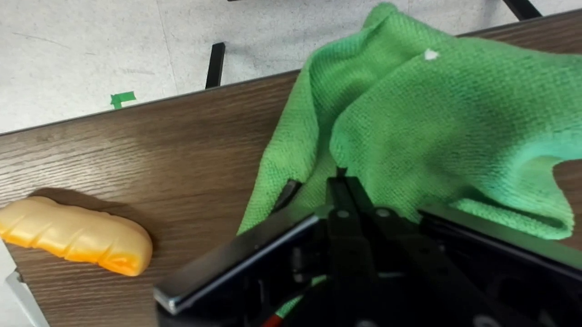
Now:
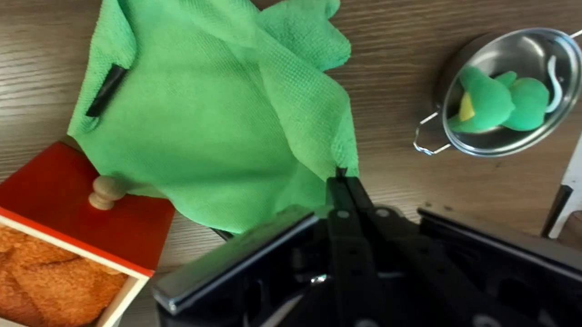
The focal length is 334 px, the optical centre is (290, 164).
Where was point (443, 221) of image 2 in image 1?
on the gripper
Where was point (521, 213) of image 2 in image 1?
out of view
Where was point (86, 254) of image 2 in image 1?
out of view
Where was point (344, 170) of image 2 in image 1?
moved
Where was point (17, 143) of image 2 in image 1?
hidden
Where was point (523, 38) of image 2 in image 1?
out of view
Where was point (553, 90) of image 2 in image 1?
out of view
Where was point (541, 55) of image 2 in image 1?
out of view
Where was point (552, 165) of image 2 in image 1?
out of view
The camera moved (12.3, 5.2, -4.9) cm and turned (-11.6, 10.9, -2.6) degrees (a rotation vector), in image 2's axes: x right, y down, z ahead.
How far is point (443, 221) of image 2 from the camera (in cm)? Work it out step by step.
Same point in image 1: it moves with the camera, so can't triangulate
Depth ≈ 11.7 cm
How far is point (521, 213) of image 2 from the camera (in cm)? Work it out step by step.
Same point in image 1: out of view, so can't triangulate
Depth ≈ 34.7 cm
